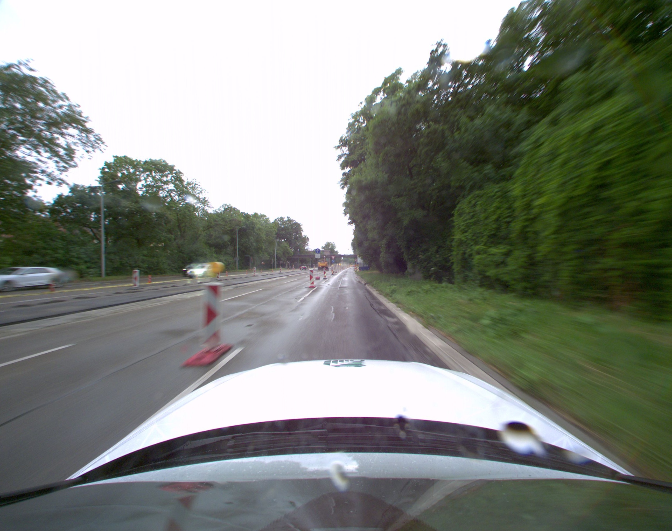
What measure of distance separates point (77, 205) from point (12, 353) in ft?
101

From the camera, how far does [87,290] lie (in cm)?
1604

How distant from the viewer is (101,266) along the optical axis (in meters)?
25.3

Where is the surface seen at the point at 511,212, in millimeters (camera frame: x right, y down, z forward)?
(5929, -1750, 8703)

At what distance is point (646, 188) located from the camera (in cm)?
412

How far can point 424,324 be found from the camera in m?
5.60

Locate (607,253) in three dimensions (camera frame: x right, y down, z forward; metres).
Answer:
(4.86, -0.19, 4.58)

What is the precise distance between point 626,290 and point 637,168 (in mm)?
2046

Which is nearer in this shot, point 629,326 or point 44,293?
point 629,326

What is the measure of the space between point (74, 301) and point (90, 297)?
1.24m

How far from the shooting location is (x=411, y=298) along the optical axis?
8397mm

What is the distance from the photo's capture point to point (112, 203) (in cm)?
2633

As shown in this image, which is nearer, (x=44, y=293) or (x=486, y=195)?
(x=486, y=195)

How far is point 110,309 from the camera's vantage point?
935cm

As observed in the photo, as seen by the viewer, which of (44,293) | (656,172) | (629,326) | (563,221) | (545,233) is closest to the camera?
(629,326)

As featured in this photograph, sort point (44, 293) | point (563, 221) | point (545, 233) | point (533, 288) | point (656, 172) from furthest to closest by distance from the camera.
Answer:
point (44, 293)
point (533, 288)
point (545, 233)
point (563, 221)
point (656, 172)

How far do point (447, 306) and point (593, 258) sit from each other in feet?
9.42

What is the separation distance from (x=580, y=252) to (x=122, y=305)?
49.3 feet

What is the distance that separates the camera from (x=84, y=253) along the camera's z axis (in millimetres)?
24193

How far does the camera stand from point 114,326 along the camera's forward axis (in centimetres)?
639

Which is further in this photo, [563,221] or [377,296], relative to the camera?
[377,296]

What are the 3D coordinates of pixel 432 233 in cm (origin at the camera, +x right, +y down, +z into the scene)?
(580, -191, 1596)

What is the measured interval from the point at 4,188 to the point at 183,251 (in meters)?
18.2
